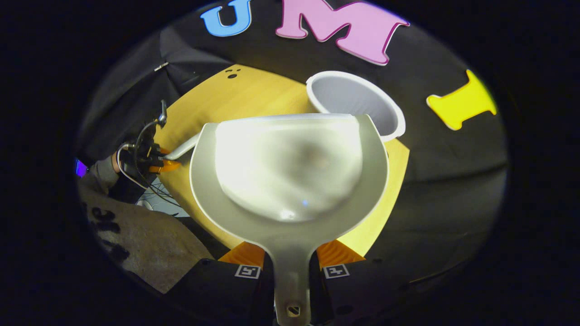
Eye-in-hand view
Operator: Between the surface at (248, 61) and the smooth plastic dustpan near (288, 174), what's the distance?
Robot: 84.1 cm.
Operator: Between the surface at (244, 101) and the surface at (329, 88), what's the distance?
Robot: 37.6 cm.
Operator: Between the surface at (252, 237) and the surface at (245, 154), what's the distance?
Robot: 10.3 cm.
